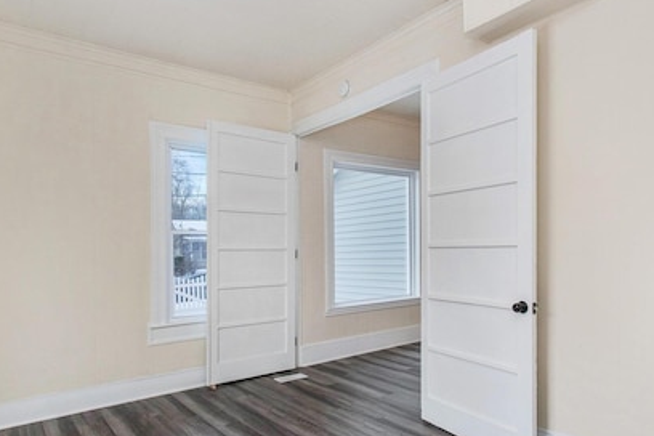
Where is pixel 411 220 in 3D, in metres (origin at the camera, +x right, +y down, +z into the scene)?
(1.13, 0.04, 6.16)

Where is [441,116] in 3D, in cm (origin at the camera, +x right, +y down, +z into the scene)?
(78, -69, 315)

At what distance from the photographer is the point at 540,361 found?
2638 millimetres

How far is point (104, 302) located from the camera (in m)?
3.84

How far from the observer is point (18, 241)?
3.50 m

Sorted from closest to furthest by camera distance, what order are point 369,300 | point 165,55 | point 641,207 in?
point 641,207
point 165,55
point 369,300

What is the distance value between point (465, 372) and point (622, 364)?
2.98ft

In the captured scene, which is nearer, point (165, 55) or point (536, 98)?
point (536, 98)

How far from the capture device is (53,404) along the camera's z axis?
3.55 meters

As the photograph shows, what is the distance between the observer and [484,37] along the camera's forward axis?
9.66 feet

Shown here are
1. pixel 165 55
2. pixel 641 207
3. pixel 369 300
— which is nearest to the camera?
pixel 641 207

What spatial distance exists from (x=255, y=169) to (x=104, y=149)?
1.33 meters

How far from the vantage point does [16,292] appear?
347 cm

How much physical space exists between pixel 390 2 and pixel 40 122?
277 centimetres

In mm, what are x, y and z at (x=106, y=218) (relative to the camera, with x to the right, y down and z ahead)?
(-1820, 12, 3886)

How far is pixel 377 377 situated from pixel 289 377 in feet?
2.80

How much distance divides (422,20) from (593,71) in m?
1.38

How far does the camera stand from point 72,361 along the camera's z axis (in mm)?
3670

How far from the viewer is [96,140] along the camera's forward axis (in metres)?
3.88

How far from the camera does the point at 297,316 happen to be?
15.8 feet

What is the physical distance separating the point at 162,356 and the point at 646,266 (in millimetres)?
3703

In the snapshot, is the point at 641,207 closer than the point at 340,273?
Yes

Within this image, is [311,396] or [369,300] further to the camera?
[369,300]
